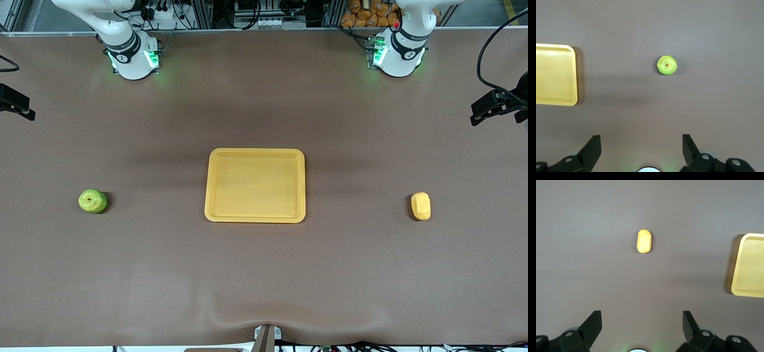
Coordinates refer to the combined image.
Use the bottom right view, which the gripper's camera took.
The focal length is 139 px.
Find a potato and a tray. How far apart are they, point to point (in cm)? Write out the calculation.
Potato: pixel (644, 241), depth: about 53.4 cm
Tray: pixel (750, 266), depth: about 59.0 cm
Offset across the image: about 46.4 cm
Depth offset = 59.0 - 53.4 = 5.6 cm
Distance = sqrt(offset across the image^2 + depth offset^2) = sqrt(46.4^2 + 5.6^2) = 46.7 cm
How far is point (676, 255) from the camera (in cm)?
59.3
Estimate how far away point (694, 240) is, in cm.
57.7
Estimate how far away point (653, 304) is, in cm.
64.1
